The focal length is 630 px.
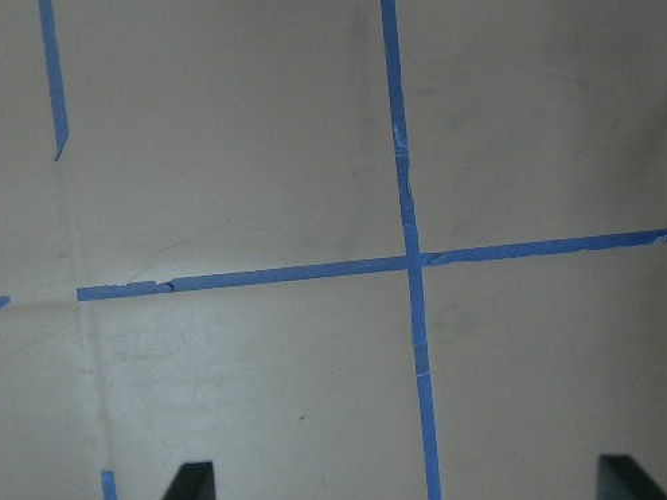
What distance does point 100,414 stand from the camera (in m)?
0.48

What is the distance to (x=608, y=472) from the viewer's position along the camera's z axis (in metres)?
0.14

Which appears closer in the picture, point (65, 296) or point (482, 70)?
point (482, 70)

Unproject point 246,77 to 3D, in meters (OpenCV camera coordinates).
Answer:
(-0.062, -0.123, 0.447)

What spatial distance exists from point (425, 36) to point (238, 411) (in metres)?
0.30

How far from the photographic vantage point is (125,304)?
0.47 metres

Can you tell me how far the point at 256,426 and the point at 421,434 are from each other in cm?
12.4

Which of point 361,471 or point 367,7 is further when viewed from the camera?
point 361,471

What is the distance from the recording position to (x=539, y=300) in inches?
17.70

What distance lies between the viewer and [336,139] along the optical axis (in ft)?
1.47

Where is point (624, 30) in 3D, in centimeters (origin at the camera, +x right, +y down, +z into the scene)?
(20.2, -15.3, 42.7)

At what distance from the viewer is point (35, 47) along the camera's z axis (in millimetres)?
453

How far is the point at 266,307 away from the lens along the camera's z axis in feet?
1.52

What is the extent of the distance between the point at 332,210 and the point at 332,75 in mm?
95

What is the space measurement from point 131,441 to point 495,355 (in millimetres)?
281

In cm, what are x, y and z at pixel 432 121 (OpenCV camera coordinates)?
(7.0, -9.1, 44.2)

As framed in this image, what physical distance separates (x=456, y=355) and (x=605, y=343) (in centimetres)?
10.9

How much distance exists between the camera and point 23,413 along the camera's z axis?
481 millimetres

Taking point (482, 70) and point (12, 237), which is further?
point (12, 237)

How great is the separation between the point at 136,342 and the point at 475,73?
31.4 cm

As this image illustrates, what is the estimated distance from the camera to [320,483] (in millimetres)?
473
